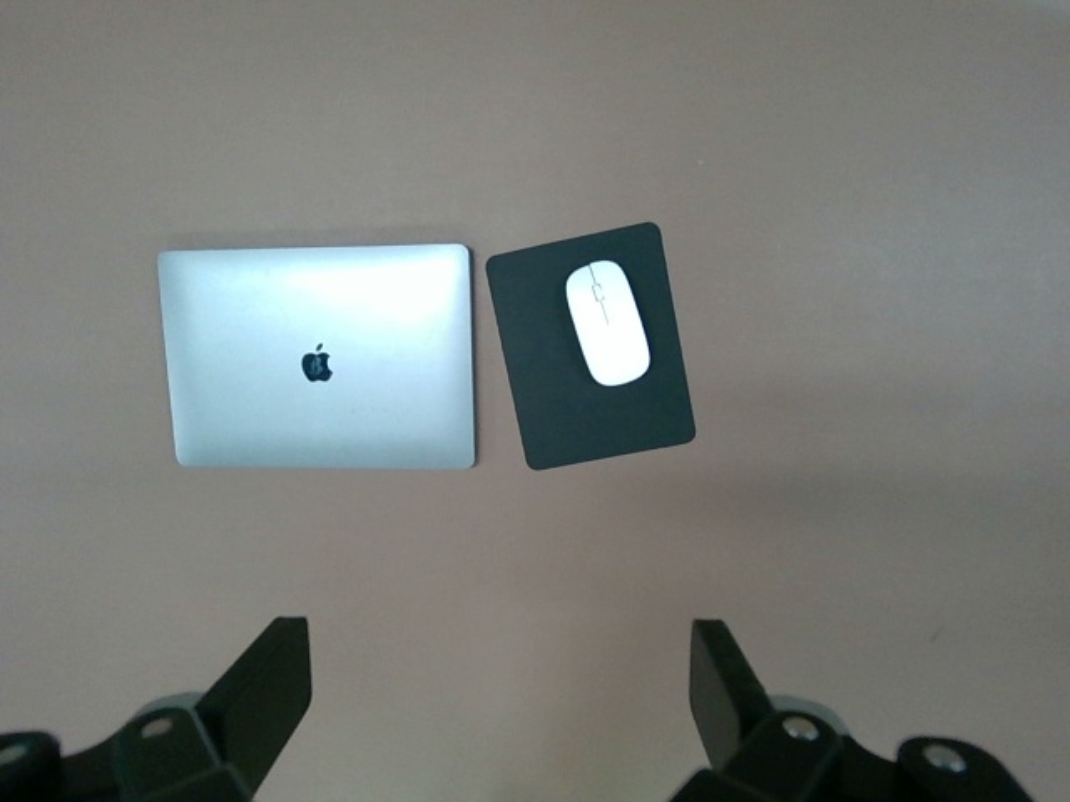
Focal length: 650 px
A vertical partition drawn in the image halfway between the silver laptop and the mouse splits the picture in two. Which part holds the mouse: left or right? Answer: right
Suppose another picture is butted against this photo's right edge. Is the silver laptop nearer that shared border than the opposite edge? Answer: no
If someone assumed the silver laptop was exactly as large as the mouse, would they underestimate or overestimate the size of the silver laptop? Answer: underestimate
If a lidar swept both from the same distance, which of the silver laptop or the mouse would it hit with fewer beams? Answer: the mouse
